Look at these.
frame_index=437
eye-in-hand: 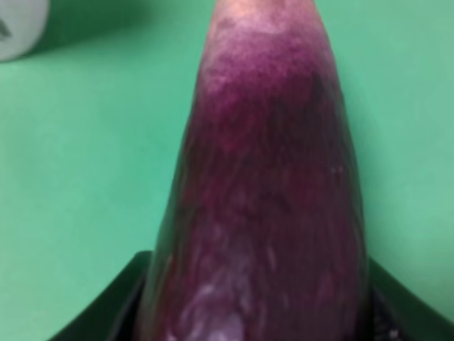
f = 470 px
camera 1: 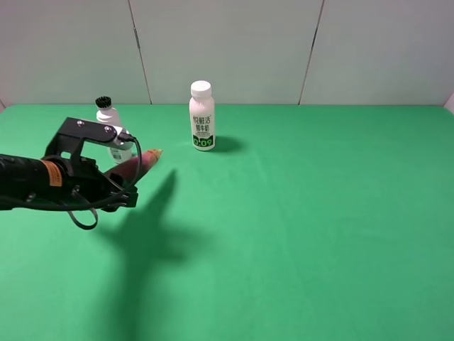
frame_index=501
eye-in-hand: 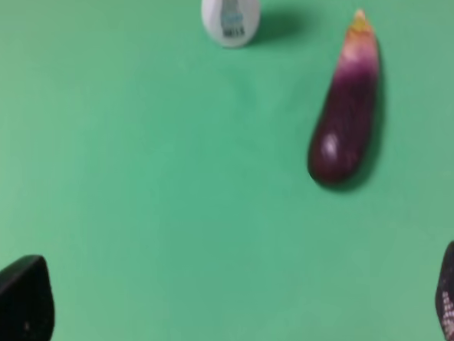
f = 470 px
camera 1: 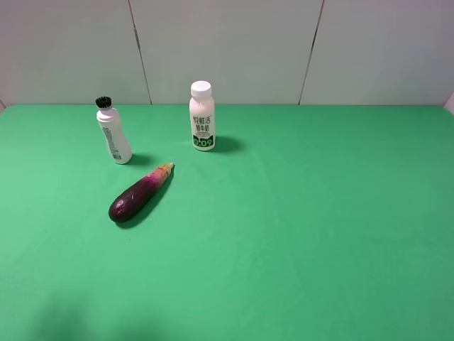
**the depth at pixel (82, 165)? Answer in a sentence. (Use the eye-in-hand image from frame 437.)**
From the lens, pixel (82, 165) is about 191 millimeters away.

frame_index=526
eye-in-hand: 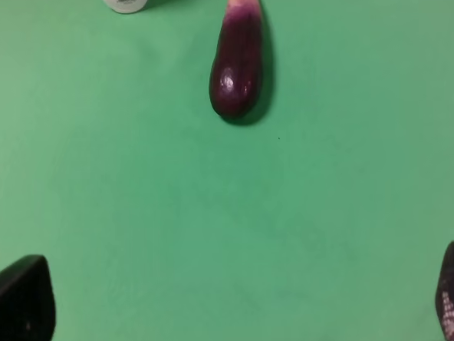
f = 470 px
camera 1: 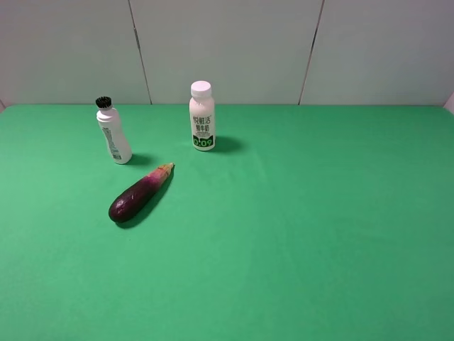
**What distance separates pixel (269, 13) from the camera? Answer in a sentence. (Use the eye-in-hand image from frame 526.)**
The camera is separated from pixel (269, 13) by 449 millimeters.

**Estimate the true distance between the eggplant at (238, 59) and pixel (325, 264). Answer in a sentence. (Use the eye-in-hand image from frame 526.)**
Between the eggplant at (238, 59) and pixel (325, 264), the distance is 172 millimeters.

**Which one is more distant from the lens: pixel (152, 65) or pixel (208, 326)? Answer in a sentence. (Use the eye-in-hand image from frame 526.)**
Seen from the camera, of pixel (152, 65) and pixel (208, 326) the further one is pixel (152, 65).

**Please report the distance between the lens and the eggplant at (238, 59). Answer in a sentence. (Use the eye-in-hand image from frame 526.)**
The eggplant at (238, 59) has a depth from the camera of 375 millimeters.

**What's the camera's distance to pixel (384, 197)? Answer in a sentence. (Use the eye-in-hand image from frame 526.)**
The scene depth at pixel (384, 197) is 366 millimeters.

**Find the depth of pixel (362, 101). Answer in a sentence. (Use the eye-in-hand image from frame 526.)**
From where the picture was taken, pixel (362, 101) is about 405 millimeters away.

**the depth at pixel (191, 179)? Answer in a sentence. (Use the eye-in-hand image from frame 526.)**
The scene depth at pixel (191, 179) is 371 millimeters.

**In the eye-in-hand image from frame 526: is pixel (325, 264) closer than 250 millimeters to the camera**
No.

